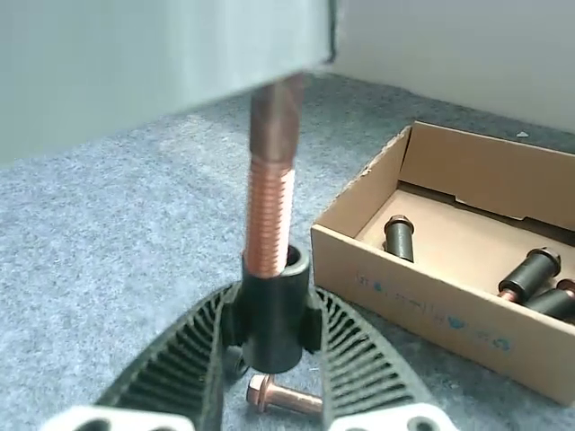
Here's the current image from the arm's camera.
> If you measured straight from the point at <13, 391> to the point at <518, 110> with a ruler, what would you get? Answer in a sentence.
distance from the point at <13, 391> to the point at <518, 110> is roughly 0.497 m
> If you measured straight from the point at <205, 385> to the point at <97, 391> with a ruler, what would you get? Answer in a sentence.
distance from the point at <205, 385> to the point at <97, 391> is roughly 0.179 m
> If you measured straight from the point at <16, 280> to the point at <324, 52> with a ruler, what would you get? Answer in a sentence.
distance from the point at <16, 280> to the point at <324, 52> is roughly 0.321 m
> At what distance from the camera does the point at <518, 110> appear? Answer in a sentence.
The distance from the camera to the point at <518, 110> is 0.437 m.
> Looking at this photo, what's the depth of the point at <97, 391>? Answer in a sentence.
From the viewpoint of this photo, the point at <97, 391> is 0.224 m away.
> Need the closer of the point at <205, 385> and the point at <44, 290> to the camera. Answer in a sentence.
Looking at the point at <205, 385> and the point at <44, 290>, what sits nearer the lens is the point at <205, 385>.
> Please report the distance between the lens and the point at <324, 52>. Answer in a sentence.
The point at <324, 52> is at a depth of 0.064 m.
